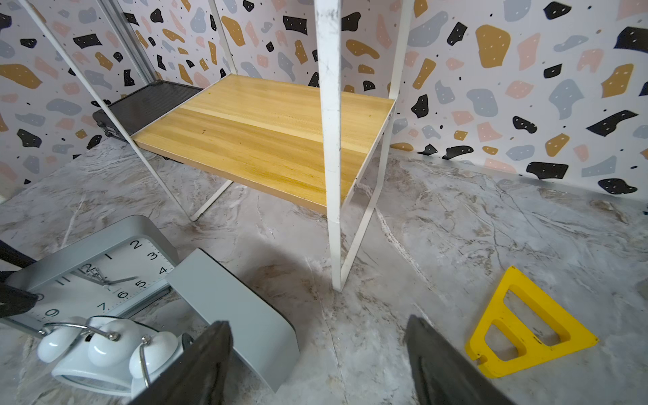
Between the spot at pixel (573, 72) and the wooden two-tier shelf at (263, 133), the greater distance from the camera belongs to the spot at pixel (573, 72).
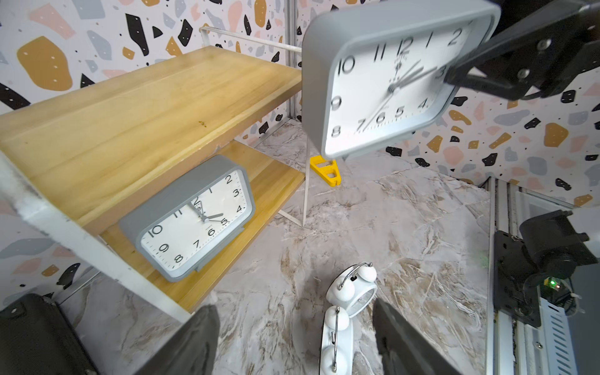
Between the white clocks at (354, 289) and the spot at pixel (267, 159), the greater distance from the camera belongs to the spot at pixel (267, 159).
